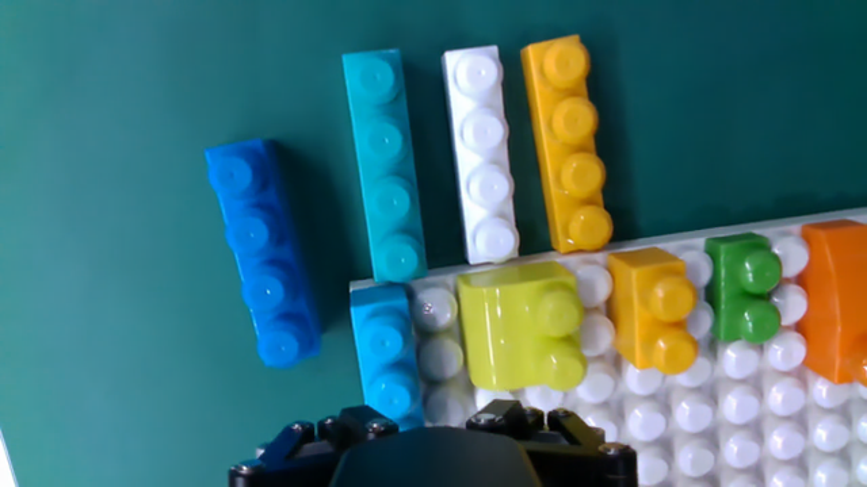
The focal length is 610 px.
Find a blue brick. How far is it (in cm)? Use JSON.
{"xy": [241, 163], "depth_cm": 30.7}
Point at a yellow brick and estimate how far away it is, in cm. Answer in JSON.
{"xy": [522, 310], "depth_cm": 33.6}
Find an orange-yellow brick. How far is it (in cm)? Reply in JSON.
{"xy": [556, 60], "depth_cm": 34.0}
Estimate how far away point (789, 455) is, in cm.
40.9
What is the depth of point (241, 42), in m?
0.353
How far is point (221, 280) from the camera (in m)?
0.376
